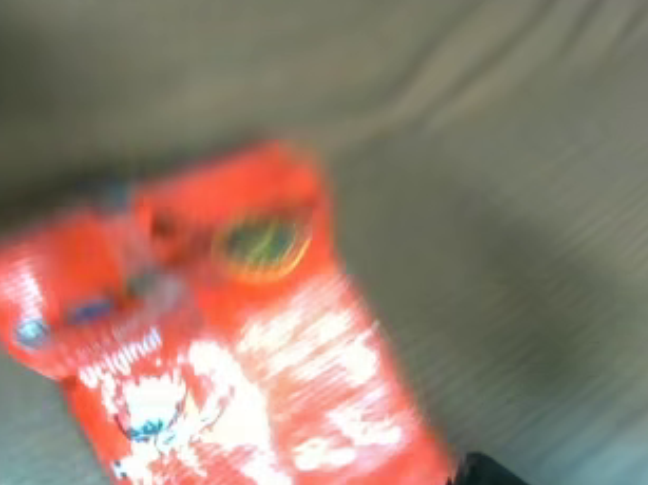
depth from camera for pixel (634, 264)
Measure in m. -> 0.365 metres
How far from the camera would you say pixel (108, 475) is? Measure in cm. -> 18.2 centimetres
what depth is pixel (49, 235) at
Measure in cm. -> 18.4 centimetres
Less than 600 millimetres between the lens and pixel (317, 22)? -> yes
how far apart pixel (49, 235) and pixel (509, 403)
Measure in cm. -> 20.6 centimetres
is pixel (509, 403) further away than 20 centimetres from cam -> yes
